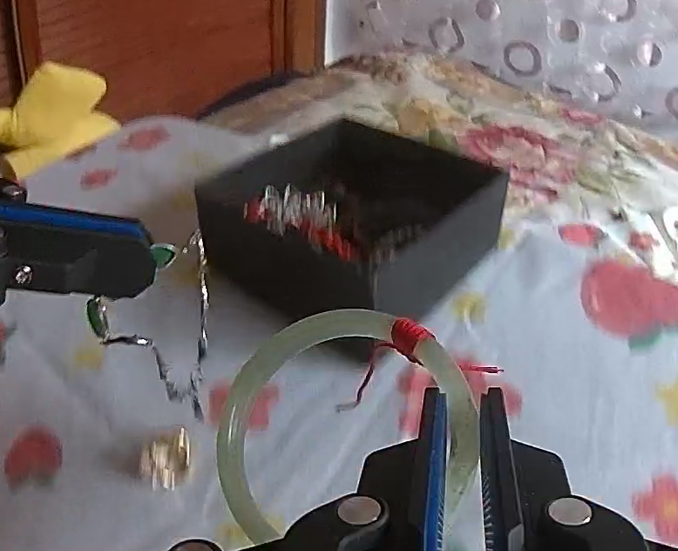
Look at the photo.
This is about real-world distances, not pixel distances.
direct distance pixel column 39, row 452–pixel column 304, row 112 = 977 mm.
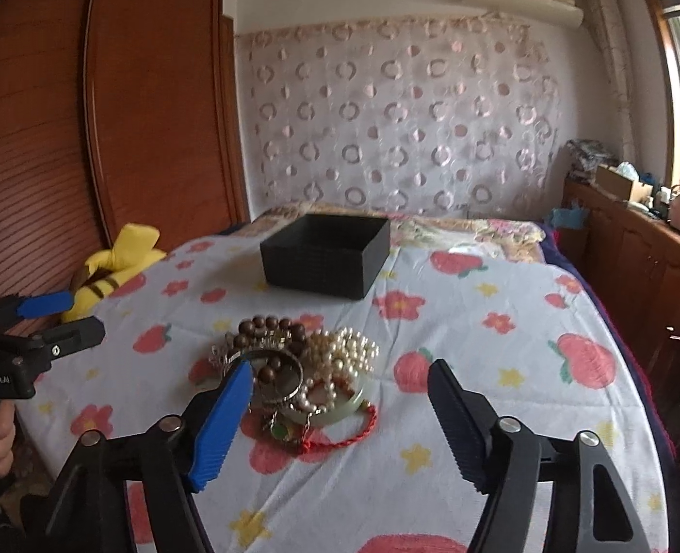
direct distance pixel column 309, row 533–pixel column 470, row 105 = 2203 mm.
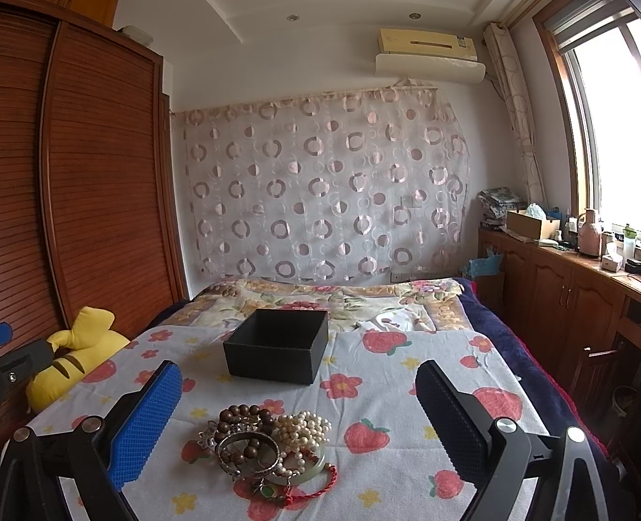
direct distance pixel column 318, row 273–pixel column 263, row 109 = 1404 mm.
